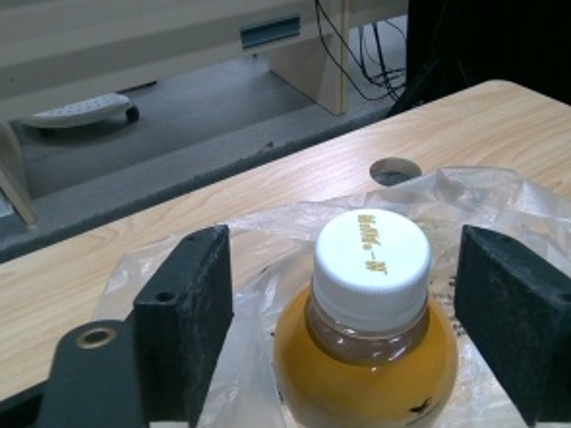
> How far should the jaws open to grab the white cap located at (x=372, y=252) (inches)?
around 1.1 inches
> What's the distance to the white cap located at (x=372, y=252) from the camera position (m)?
around 0.105 metres
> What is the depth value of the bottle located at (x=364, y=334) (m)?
around 0.108 metres
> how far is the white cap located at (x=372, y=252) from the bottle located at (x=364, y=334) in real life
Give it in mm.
around 21 millimetres
